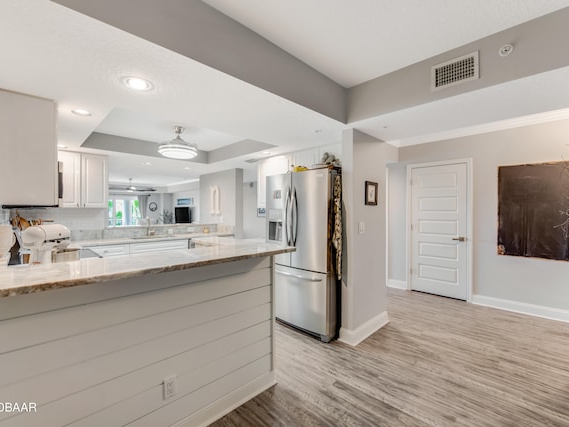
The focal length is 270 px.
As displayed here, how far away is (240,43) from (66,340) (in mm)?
1974

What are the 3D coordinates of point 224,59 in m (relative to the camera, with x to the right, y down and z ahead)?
(-0.39, -0.98, 1.71)

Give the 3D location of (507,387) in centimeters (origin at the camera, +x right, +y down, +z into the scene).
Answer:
(179, 140, 223)

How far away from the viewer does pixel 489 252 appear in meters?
4.01

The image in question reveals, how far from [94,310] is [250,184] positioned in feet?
20.6

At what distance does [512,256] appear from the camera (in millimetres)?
3819

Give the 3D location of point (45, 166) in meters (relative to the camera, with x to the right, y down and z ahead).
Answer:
(-1.99, -0.39, 2.18)

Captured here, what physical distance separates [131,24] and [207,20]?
1.55ft

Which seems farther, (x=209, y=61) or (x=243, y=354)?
(x=243, y=354)

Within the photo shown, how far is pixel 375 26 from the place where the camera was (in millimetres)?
1820

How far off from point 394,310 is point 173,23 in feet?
13.3

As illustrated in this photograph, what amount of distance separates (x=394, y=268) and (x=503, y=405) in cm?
307

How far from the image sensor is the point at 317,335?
3.05 meters

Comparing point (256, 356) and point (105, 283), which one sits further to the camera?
point (256, 356)

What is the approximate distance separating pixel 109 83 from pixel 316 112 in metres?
1.62

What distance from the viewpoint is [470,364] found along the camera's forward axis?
256cm

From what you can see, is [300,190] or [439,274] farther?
[439,274]

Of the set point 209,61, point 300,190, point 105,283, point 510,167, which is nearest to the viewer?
point 105,283

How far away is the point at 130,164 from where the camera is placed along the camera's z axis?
527cm

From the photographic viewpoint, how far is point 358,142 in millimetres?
3015

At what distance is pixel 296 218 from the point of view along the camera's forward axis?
3.17 meters

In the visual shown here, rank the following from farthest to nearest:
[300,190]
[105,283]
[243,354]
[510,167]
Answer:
[510,167] → [300,190] → [243,354] → [105,283]

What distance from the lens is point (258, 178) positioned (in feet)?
15.2
